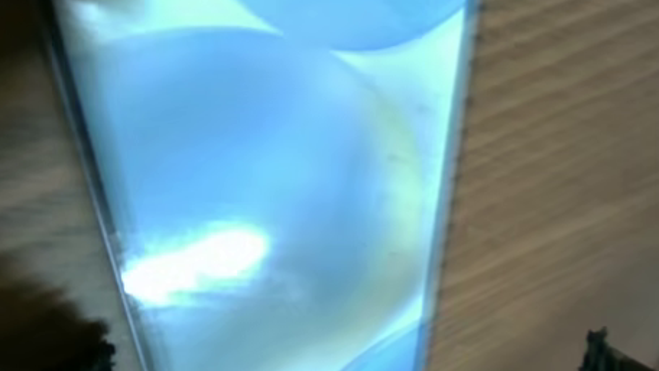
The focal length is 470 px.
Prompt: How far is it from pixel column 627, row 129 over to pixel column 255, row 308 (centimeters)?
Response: 14.0

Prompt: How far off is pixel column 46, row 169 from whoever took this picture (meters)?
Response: 0.074

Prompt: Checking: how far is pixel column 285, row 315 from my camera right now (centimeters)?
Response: 11.4

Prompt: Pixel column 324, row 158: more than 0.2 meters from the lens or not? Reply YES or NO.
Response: NO

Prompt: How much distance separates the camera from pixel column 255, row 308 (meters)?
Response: 0.108

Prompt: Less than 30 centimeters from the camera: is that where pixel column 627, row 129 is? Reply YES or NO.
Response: YES

